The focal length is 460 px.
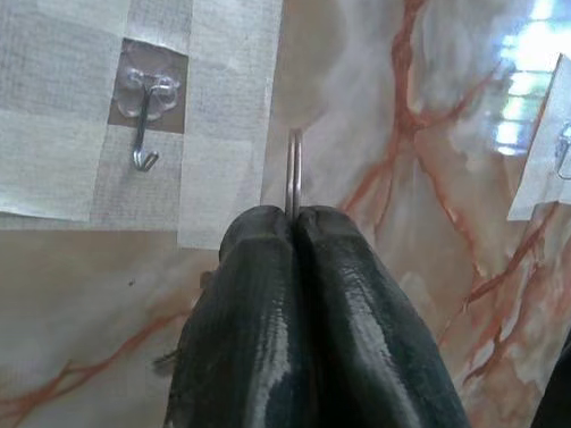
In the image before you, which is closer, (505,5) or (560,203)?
(505,5)

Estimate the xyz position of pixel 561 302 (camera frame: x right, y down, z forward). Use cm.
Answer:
(22.6, 7.2, 39.6)

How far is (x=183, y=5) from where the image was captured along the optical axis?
0.121 m

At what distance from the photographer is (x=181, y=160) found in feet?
0.447

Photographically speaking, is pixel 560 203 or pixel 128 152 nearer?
pixel 128 152

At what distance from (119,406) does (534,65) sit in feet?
0.833

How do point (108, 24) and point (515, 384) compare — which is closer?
point (108, 24)

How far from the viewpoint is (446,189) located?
23.7 cm

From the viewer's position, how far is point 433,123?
211mm

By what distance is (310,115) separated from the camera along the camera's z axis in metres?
0.163

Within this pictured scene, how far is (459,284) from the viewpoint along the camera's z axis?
0.928 feet

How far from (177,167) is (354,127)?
0.250 ft

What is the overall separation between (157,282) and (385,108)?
0.111 metres

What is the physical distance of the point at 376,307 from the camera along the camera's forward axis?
0.064 metres

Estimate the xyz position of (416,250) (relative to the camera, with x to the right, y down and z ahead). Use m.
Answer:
(0.066, 0.018, 0.240)

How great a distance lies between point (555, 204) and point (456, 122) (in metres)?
0.151

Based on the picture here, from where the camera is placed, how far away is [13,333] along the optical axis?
0.400 feet

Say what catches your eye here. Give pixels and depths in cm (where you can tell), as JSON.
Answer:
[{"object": "key ring", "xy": [293, 169]}, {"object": "taped hook", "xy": [143, 123], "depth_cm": 12.5}]
